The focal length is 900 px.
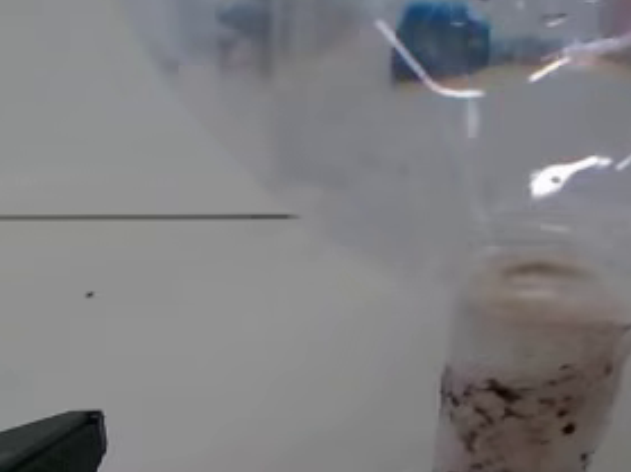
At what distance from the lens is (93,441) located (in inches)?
3.67

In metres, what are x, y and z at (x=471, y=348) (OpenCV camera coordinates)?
(0.015, 0.011, 0.086)

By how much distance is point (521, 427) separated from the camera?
0.291ft

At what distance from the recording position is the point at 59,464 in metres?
0.08

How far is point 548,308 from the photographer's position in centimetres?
8.2

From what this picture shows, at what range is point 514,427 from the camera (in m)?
0.09

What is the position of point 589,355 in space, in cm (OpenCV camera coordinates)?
(2.6, 1.2, 8.5)

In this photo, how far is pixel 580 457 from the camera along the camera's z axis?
95 mm

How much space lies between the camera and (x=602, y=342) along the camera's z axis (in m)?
0.09

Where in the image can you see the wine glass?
(519, 468)

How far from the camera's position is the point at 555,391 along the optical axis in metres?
0.09
